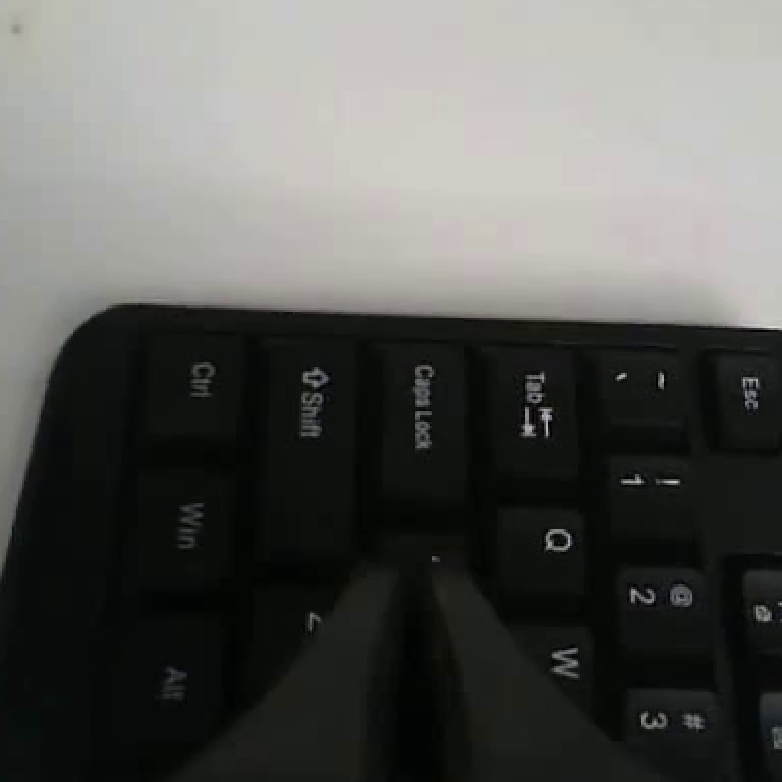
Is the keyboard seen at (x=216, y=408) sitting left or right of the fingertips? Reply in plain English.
In the photo, the keyboard seen at (x=216, y=408) is found to the left of the gripper.
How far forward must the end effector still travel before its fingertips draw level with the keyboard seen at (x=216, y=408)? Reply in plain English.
Projected onto the approach axis, the distance from the fingertips to the keyboard seen at (x=216, y=408) comes to 5.4 centimeters.
